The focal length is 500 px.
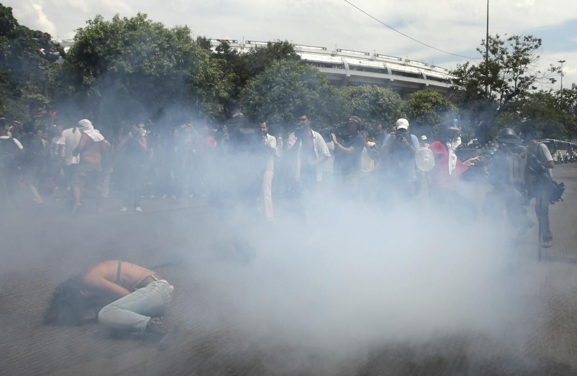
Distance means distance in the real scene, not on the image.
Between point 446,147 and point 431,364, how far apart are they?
11.2 ft

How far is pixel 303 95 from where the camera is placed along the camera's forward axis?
75.3ft

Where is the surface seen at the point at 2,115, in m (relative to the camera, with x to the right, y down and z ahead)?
(-7.93, -2.00, 13.80)

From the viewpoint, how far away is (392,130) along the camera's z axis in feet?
29.3

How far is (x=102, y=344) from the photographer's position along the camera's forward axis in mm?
3090

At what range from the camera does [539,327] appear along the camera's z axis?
126 inches

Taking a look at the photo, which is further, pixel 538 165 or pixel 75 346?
pixel 538 165

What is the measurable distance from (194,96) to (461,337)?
6.44 m

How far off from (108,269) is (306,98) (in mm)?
20126

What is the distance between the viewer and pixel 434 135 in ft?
22.3

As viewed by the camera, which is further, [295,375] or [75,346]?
[75,346]

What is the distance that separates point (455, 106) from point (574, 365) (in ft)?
48.5

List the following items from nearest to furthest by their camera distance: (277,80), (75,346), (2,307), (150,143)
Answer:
(75,346)
(2,307)
(150,143)
(277,80)

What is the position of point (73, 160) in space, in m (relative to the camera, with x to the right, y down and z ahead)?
(-3.90, -0.50, 9.05)

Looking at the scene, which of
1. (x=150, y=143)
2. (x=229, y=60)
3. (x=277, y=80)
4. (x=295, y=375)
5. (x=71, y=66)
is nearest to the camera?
(x=295, y=375)

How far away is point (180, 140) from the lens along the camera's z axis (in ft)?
31.1

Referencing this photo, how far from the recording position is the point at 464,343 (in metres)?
2.95

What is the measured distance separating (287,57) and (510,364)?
40663 millimetres

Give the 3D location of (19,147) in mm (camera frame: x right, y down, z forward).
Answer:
(-5403, -815, 10023)

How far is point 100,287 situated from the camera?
338 cm

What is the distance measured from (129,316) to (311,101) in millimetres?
21437

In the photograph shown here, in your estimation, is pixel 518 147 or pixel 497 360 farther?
pixel 518 147

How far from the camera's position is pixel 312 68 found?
89.1 ft
